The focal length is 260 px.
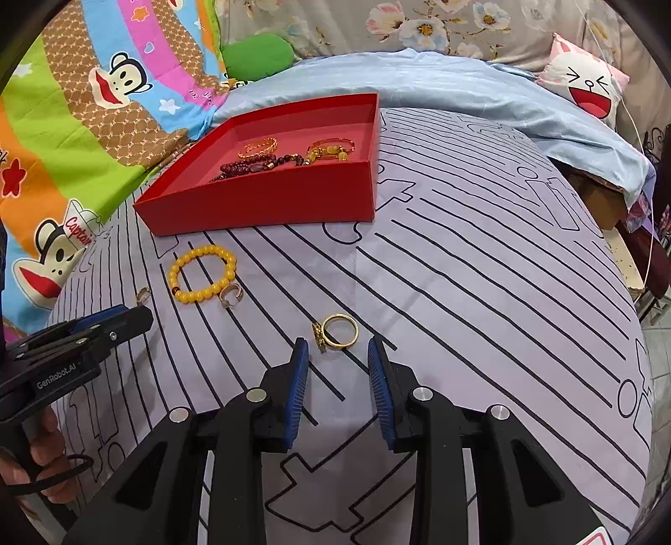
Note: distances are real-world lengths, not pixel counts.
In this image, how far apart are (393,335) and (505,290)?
7.7cm

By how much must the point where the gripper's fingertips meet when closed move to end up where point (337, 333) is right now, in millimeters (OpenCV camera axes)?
(-1, -8, 11)

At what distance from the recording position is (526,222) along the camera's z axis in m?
0.164

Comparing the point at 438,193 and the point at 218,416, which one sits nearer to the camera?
the point at 218,416

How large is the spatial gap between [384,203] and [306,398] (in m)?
0.155

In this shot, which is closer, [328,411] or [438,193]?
[328,411]

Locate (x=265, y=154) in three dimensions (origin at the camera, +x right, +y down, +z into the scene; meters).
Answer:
(-0.091, -0.161, 0.292)

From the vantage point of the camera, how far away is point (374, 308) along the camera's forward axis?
14.5cm

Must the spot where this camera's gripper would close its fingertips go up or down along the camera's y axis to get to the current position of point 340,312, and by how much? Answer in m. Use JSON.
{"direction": "up", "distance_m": 0.019}

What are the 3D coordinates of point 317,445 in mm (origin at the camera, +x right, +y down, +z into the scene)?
(-9, 76, 105)

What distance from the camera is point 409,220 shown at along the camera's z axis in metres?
0.184

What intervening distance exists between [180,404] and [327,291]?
117 millimetres

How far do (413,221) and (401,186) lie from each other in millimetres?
50

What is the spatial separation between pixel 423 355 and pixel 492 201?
0.492 feet

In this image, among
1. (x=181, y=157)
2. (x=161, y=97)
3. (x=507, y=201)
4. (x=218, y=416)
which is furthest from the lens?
(x=161, y=97)

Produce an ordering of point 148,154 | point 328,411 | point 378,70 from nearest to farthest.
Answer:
point 328,411, point 148,154, point 378,70

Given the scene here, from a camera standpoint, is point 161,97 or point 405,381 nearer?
point 405,381

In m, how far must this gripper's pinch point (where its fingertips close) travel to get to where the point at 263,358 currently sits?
0.043

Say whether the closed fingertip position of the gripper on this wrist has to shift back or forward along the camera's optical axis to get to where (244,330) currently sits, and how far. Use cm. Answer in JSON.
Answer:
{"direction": "forward", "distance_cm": 2.2}

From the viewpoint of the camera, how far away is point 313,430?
11.0cm

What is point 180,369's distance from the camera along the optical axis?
13.9 cm

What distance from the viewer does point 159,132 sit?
428 millimetres

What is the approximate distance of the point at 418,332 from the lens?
13.2cm

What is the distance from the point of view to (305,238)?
190 millimetres

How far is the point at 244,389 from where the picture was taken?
127 millimetres

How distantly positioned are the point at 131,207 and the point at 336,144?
0.347 meters

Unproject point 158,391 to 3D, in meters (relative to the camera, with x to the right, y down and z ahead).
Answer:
(-0.117, 0.072, 0.130)
